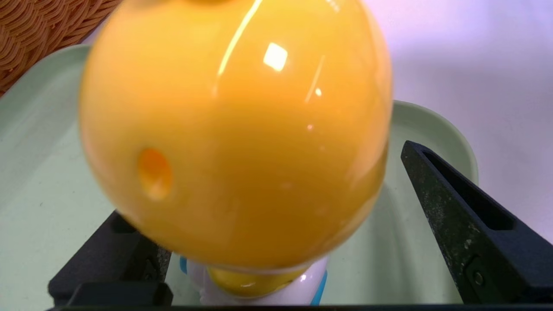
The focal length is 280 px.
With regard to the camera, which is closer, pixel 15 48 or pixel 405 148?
pixel 405 148

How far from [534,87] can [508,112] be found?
2.9 centimetres

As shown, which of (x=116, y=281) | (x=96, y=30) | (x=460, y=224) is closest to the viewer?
(x=116, y=281)

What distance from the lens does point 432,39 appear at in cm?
19.5

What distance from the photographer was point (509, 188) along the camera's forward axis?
0.140 metres

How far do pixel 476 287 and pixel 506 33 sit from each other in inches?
7.90

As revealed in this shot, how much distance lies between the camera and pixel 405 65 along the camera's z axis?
184 mm

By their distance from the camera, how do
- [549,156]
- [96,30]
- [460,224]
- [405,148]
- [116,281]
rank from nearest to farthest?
[116,281] < [460,224] < [405,148] < [549,156] < [96,30]

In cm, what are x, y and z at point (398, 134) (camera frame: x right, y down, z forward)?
(6.9, -1.3, 15.7)

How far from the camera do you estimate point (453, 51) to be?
0.617 feet

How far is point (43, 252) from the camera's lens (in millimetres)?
135

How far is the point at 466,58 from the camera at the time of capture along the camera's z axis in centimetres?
18.4

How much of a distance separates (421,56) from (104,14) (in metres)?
0.246

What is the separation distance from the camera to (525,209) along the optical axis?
0.135 meters

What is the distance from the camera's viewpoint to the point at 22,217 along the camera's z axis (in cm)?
14.4

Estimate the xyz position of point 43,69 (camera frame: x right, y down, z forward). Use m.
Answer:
(-0.154, -0.058, 0.183)

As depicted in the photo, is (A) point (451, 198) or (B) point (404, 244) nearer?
(A) point (451, 198)

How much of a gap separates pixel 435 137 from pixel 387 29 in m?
0.098

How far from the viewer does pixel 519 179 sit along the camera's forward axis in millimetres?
143

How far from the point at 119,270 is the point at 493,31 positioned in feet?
0.847

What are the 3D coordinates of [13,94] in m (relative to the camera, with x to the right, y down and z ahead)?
(-0.165, -0.039, 0.173)

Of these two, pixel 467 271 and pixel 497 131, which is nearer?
pixel 467 271

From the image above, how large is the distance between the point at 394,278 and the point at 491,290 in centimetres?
5.5
